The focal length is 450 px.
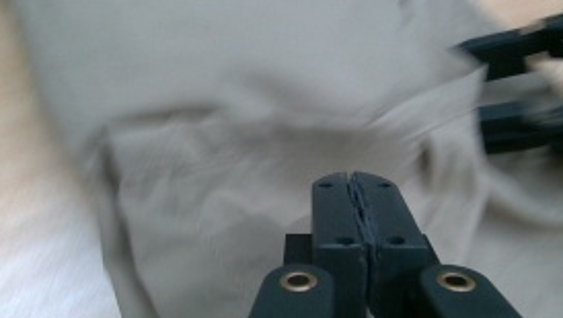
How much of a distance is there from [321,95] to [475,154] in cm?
7.5

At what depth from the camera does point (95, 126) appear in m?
0.188

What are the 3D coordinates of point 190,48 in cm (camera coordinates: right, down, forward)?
(-4.3, -5.3, 21.9)

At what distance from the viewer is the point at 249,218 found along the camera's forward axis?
0.579 ft

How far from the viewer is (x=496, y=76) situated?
9.08 inches

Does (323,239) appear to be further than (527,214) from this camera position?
No

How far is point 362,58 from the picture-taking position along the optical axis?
0.771 ft

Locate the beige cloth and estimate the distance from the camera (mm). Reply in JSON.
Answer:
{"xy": [231, 93], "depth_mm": 208}

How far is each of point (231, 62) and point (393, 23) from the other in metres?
0.101

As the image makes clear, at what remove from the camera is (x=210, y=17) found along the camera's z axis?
0.233 m

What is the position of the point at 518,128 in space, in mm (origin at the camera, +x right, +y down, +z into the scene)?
(102, -13, 187)

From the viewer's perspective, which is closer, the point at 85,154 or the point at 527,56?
the point at 85,154

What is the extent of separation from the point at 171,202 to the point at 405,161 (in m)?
0.101

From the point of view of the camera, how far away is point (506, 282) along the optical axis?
181 mm

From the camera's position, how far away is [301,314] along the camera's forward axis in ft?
0.210

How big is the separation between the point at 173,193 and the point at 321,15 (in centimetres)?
13.4

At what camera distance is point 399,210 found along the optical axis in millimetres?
94

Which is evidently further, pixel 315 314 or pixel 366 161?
pixel 366 161
